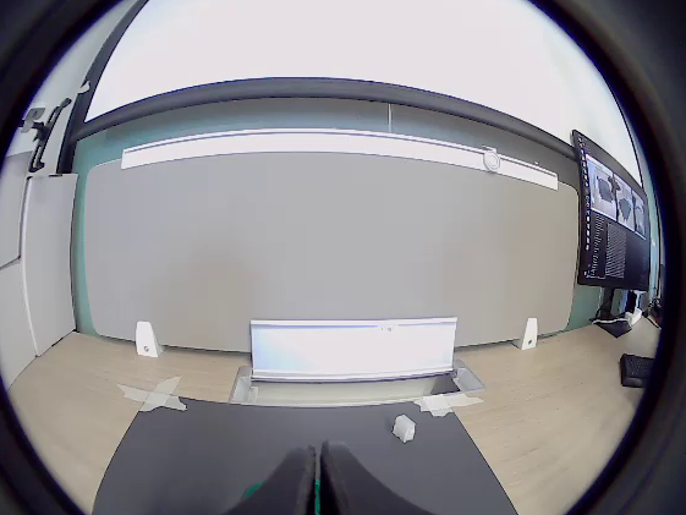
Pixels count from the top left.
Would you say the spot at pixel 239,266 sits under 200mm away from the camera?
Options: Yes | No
No
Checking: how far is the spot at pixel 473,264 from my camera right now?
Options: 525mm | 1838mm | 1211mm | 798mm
525mm
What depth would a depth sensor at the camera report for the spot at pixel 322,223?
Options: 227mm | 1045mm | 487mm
487mm
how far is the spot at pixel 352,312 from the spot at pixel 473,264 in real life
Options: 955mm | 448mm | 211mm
211mm
